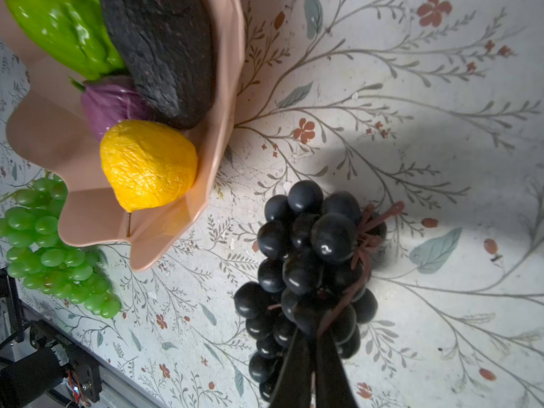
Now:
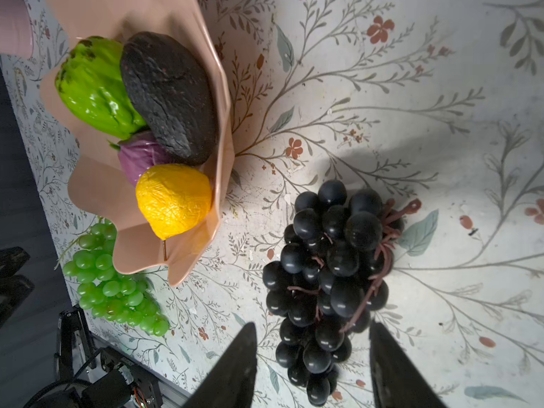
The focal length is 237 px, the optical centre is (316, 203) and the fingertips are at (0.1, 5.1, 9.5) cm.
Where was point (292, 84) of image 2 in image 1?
[315, 55]
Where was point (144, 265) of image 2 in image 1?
[99, 239]
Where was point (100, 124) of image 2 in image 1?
[61, 53]
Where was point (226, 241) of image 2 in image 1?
[204, 223]
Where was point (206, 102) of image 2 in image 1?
[206, 54]
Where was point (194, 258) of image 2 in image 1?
[168, 240]
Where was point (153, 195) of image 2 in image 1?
[123, 156]
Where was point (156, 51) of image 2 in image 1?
out of view
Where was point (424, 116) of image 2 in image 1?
[466, 122]
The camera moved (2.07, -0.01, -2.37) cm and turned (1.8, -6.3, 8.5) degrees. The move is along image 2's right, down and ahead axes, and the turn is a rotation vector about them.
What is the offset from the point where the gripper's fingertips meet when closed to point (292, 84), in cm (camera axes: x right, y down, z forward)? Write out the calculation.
In image 1: (315, 55)
Lens distortion: small
Without the rotation = (315, 55) rotated by (-1.8, 6.3, -8.5) degrees = (320, 65)
Parallax in x = 320 - 292 = 28 px
Pixels from centre = 320 - 316 = 4 px
Depth = (focal length * move right - pixels from centre * move ahead) / parallax = (237 * 2.07 - 4 * (-2.37)) / 28 = (490.59 - (-9.48)) / 28 = 500.07 / 28 = 17.9 cm
Right of the camera ~ -1.7 cm
Down from the camera ~ -8.4 cm
From the fingertips = (right, down, depth) - fingertips = (-1.7, -8.4, 17.9) - (0.1, 5.1, 9.5) = (-1.8, -13.5, 8.4) cm
Would the fingertips close on that exact spot? no
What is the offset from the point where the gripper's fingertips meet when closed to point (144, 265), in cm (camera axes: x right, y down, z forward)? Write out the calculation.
In image 1: (99, 239)
Lens distortion: small
Without the rotation = (99, 239) rotated by (-1.8, 6.3, -8.5) degrees = (149, 271)
Parallax in y = 271 - 265 = 6 px, too small to triangulate
Estimated depth ~ 22.1 cm
Right of the camera ~ -16.1 cm
Down from the camera ~ 5.5 cm
From the fingertips = (right, down, depth) - fingertips = (-16.1, 5.5, 22.1) - (0.1, 5.1, 9.5) = (-16.2, 0.4, 12.6) cm
Would the fingertips close on that exact spot? no
